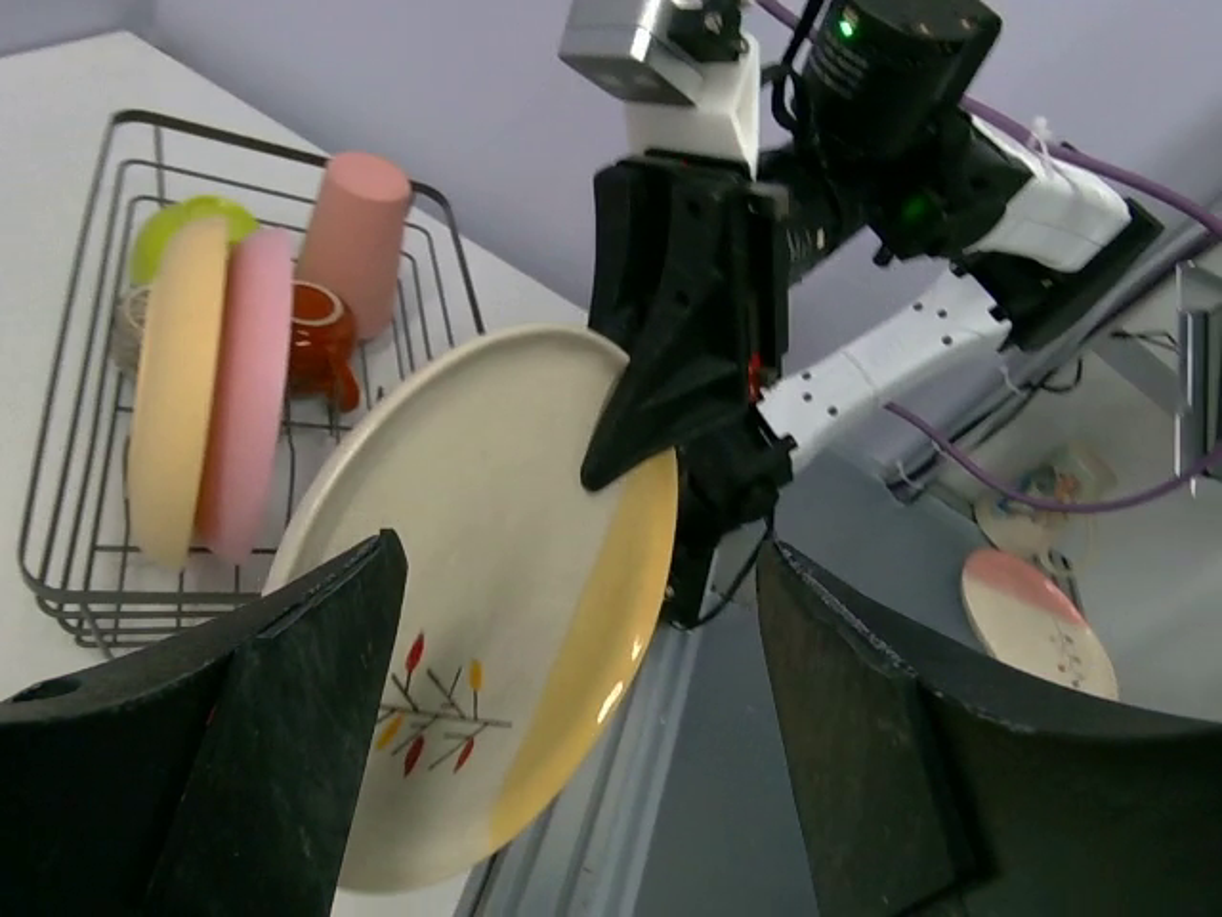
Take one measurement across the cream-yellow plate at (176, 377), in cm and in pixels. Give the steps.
Physical size ≈ 17.2 cm
Opposite edges: (153, 558), (195, 222)
Size in the image = √((195 - 153)² + (558 - 222)²) = 339 px
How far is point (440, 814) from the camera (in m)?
0.284
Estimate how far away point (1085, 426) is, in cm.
86.3
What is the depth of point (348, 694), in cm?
11.9
